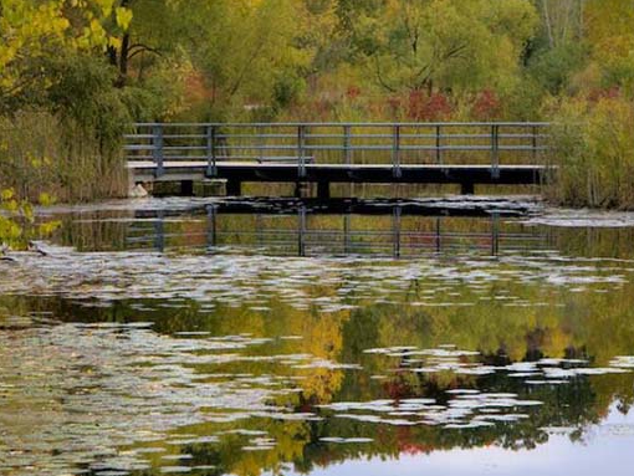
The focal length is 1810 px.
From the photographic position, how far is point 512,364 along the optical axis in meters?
13.0

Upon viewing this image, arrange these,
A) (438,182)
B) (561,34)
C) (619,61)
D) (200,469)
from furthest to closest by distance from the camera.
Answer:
1. (561,34)
2. (619,61)
3. (438,182)
4. (200,469)

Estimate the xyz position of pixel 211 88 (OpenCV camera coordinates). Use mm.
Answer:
(-2830, -4018, 48692)

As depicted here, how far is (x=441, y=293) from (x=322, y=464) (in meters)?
8.16

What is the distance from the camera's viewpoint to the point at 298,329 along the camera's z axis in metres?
14.9

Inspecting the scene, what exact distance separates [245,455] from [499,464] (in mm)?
1341

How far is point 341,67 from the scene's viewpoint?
59.0 meters

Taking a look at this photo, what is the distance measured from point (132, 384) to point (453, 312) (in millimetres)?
4717

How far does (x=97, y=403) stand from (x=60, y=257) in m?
10.9

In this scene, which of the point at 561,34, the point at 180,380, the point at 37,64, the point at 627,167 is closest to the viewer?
the point at 180,380

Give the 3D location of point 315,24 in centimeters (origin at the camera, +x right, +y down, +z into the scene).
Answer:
(-6, -679, 5726)

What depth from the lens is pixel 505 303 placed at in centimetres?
1660

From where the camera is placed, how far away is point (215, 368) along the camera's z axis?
12.6m

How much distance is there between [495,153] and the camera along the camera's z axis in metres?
36.8

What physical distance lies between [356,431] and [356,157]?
30.9 meters

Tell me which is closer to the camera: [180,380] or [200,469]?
[200,469]

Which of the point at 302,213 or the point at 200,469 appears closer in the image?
the point at 200,469

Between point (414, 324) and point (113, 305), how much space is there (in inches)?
122

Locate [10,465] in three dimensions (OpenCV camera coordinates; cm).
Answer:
(-157, 117, 935)

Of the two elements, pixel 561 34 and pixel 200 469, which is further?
pixel 561 34

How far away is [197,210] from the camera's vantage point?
33.2 metres

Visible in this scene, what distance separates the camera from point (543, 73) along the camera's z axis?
55.1 meters

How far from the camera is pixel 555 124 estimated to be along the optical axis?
3122cm
